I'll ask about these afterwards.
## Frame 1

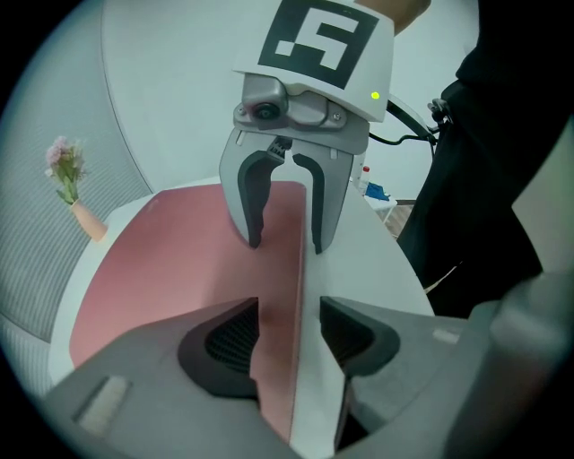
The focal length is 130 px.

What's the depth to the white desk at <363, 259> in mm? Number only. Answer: 138
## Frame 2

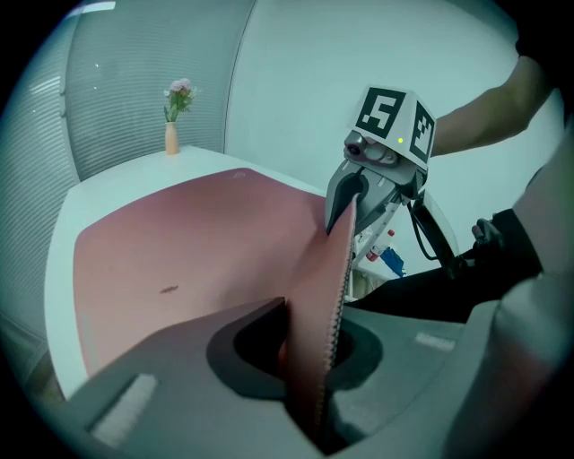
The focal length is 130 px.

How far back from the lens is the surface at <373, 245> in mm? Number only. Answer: 574
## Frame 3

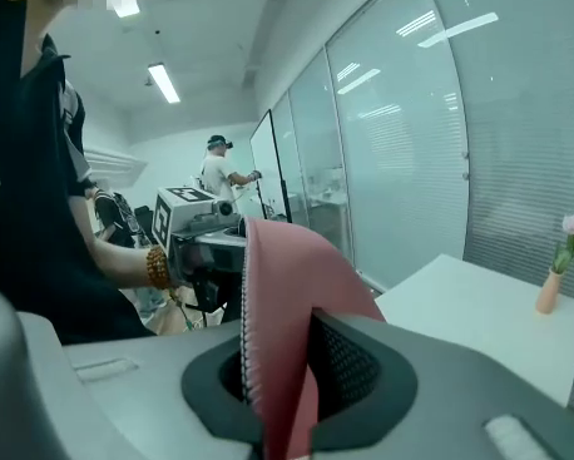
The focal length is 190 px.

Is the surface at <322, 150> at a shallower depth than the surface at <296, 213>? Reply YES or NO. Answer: YES
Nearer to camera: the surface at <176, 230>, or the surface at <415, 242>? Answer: surface at <176, 230>
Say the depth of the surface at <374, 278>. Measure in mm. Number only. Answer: 1672
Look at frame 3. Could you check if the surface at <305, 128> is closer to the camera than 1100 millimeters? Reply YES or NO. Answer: NO
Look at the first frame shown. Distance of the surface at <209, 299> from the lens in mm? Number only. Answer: 116
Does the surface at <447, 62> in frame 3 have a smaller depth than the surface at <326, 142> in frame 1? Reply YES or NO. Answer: NO
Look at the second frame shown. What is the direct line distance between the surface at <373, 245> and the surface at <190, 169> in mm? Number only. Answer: 785
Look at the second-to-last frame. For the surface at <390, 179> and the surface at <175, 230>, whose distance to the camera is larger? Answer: surface at <175, 230>
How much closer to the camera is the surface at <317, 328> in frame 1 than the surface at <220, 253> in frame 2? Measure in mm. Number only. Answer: 55
